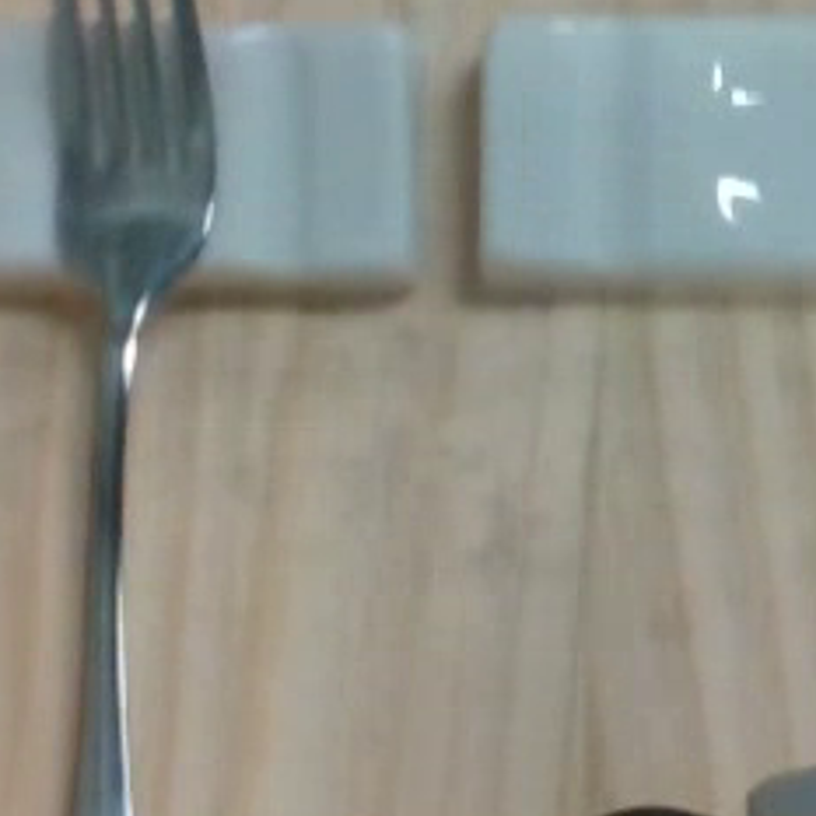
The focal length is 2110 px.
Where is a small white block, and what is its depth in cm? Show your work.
Position in the image: (684, 152)
Opposite edges: (693, 19), (693, 285)
Size in pixels = 285 − 19 = 266 px
Real size ≈ 4.6 cm
Distance = focal length × real size ÷ size in pixels = 2110 × 4.6 ÷ 266 = 36.5 cm
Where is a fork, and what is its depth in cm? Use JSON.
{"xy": [131, 99], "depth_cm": 36.2}
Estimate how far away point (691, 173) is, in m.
0.36
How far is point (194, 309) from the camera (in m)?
0.37
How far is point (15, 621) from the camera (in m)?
0.36
